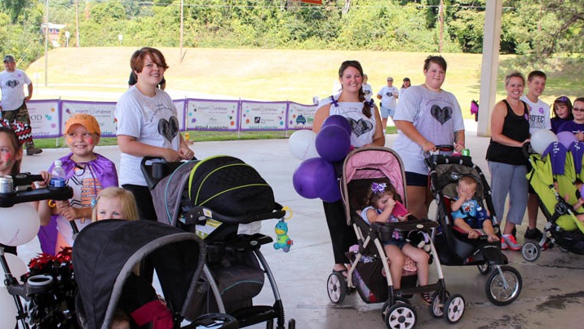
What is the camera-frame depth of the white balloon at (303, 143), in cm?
457.8
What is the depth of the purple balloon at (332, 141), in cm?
423.8
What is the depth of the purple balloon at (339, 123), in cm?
432.0
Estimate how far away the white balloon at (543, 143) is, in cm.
543.8
